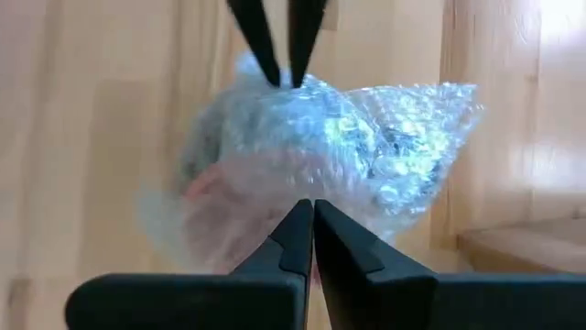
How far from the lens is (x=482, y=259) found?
208mm

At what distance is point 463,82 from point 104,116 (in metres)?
0.263

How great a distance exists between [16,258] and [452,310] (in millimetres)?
274

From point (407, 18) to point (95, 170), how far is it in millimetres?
251

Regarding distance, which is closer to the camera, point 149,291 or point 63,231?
point 149,291

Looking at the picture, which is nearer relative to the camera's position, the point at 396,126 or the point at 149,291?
the point at 149,291

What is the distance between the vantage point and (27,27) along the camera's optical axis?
201 millimetres

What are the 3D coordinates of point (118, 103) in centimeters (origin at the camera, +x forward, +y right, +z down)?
(20.7, -12.3, -4.4)

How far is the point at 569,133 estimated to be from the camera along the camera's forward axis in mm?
230

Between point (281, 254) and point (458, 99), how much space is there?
214mm

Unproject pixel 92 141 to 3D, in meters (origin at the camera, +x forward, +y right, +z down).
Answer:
(0.206, -0.141, -0.017)

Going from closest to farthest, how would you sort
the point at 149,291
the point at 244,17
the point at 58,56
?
the point at 149,291 < the point at 244,17 < the point at 58,56

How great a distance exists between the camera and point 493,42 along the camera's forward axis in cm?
22.4

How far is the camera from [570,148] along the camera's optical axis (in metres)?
0.230

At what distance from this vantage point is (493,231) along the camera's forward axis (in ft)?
0.727

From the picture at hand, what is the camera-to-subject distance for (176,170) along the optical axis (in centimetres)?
21.0

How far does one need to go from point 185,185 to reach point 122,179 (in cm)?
4.4

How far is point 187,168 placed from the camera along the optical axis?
0.690ft

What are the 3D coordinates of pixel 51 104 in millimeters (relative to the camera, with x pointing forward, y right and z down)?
(203, -167, -43)

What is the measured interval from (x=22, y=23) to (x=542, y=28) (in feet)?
1.239

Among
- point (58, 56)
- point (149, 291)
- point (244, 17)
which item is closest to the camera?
point (149, 291)

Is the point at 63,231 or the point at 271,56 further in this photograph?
the point at 63,231

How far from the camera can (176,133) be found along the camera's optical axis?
21.0 centimetres
